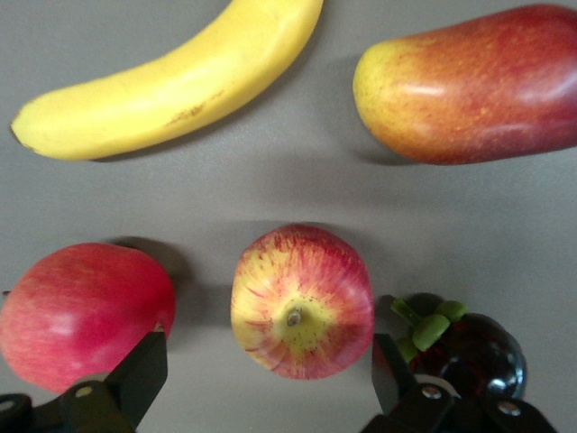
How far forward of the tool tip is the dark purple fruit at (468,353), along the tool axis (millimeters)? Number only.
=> 6
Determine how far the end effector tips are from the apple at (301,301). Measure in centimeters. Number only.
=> 3
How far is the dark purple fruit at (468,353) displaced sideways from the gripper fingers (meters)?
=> right: 0.10
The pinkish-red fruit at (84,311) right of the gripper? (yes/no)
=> no
